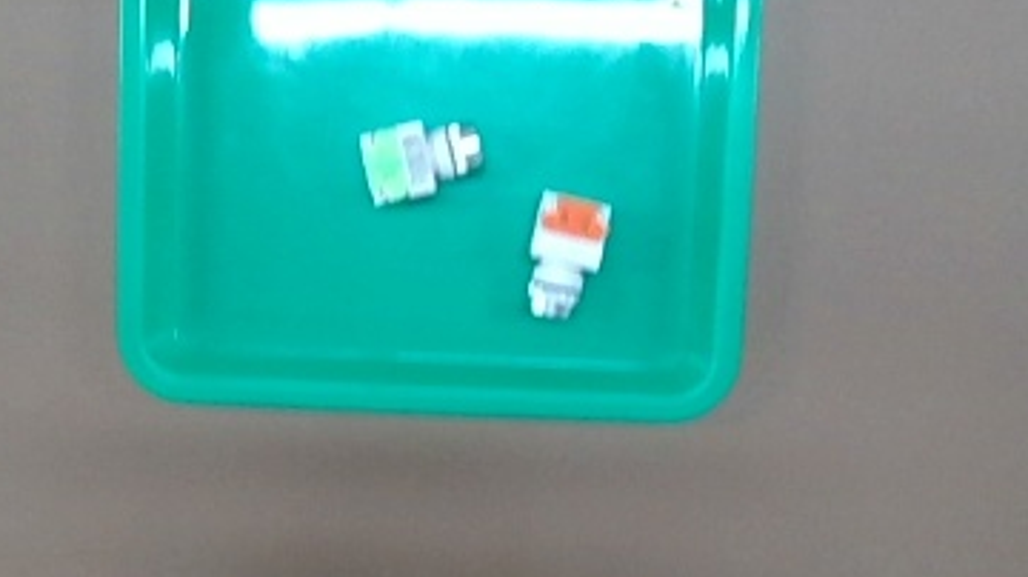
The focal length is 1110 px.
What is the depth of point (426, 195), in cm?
60.6
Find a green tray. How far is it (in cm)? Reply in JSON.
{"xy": [586, 38], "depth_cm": 59.7}
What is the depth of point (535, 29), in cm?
59.7
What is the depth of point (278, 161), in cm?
60.7
